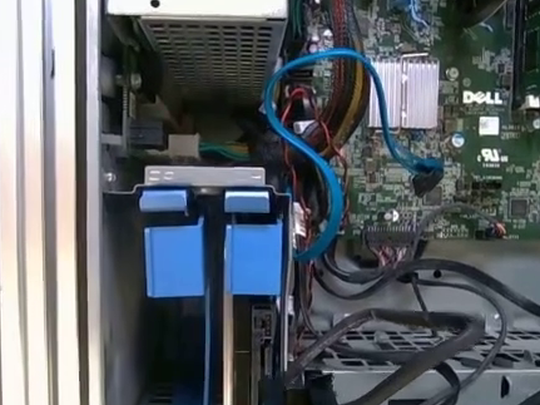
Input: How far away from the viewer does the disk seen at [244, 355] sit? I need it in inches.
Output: about 7.3 inches
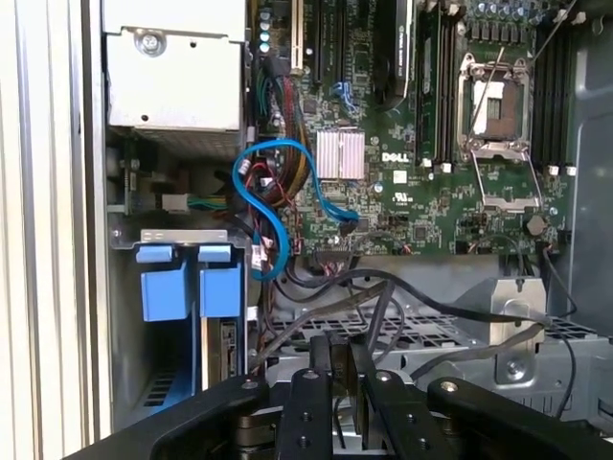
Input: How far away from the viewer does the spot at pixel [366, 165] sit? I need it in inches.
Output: about 13.7 inches
